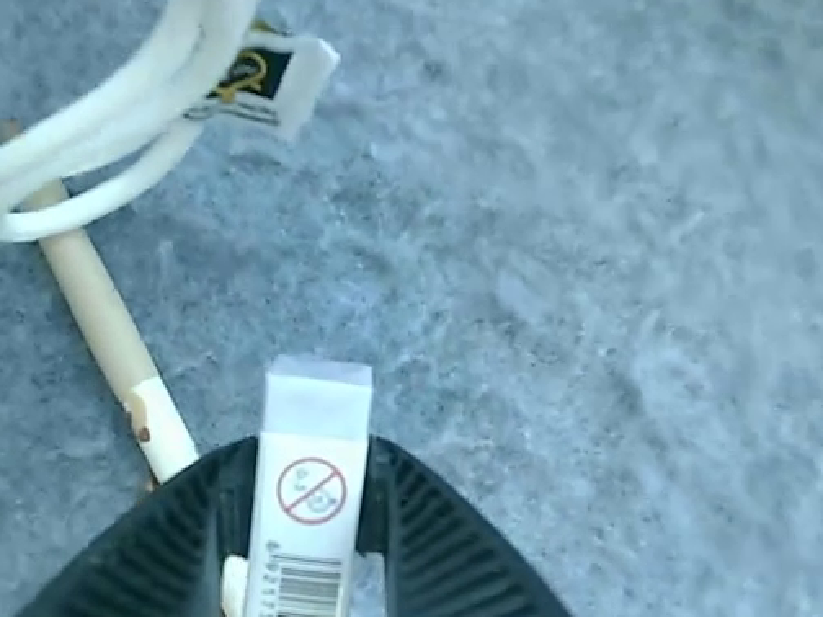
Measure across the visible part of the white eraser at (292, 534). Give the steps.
Physical size ≈ 1.5 cm
Edge pixels: (250, 529), (354, 542)
Size in pixels = √((354 - 250)² + (542 - 529)²) = 105 px
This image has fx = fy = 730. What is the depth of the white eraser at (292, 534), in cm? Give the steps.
Distance from the camera = focal length × physical size / size in pixels = 730 × 1.5 / 105 = 10.4 cm
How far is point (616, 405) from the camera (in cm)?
16.9
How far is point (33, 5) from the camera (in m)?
0.17
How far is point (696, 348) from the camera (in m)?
0.17
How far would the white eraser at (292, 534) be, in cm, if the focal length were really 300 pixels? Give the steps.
Distance from the camera = focal length × physical size / size in pixels = 300 × 1.5 / 105 = 4.3 cm
